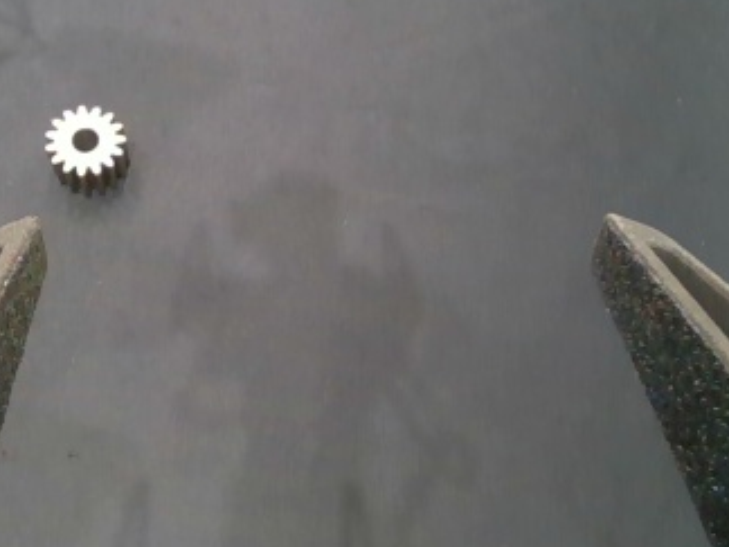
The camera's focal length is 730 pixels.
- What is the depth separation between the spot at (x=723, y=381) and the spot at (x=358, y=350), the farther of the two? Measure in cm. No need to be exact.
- 29 cm.
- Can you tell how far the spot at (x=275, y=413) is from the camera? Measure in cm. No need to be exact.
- 37 cm.
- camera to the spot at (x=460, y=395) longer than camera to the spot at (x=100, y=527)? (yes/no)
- Yes.
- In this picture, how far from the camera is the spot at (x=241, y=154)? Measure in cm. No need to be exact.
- 41 cm.
